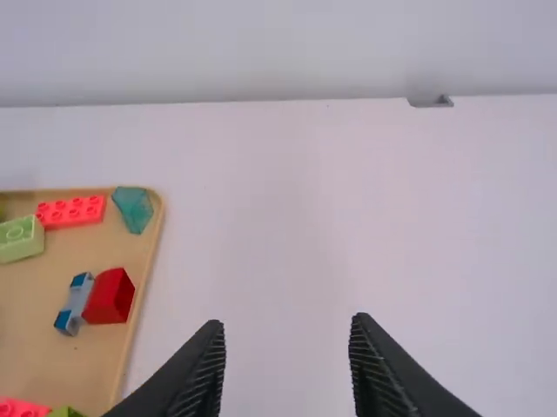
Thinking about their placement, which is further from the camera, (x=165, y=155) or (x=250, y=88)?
(x=250, y=88)

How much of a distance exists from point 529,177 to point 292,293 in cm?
31.7

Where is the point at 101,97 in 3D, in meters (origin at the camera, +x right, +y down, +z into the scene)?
(-0.283, -0.175, 0.516)

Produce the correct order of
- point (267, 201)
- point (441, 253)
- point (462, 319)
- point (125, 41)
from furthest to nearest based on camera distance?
point (125, 41) > point (267, 201) > point (441, 253) > point (462, 319)

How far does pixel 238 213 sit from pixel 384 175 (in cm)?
17.5

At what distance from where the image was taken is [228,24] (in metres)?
0.452

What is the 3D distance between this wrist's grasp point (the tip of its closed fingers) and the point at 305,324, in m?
0.186

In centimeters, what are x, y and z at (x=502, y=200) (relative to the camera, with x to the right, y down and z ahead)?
(23.6, -1.3, 36.8)

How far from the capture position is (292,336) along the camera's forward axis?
264mm

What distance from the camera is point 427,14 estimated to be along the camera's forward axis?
456mm

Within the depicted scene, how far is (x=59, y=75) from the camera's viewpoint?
0.488 m

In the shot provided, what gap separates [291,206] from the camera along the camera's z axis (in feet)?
1.180

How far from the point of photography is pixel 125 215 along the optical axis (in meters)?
0.319

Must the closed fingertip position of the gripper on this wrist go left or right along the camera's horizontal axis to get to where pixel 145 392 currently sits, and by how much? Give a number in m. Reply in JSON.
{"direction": "left", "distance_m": 0.024}

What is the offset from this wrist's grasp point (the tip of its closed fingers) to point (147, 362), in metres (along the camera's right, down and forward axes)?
(-0.103, 0.078, 0.156)

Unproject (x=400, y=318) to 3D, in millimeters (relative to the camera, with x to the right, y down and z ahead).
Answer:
(93, 87, 274)

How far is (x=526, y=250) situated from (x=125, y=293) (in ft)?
1.185

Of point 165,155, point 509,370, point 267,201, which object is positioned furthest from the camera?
point 165,155

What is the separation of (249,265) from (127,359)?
0.393 feet

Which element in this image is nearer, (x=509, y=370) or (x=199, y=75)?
(x=509, y=370)

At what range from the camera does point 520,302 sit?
11.17 inches

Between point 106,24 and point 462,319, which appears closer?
point 462,319

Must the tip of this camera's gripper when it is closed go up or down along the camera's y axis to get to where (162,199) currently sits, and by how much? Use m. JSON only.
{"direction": "up", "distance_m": 0.047}

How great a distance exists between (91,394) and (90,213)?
0.171 m

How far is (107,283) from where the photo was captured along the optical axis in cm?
26.1

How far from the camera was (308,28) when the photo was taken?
0.461 meters

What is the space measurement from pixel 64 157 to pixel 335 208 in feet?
1.101
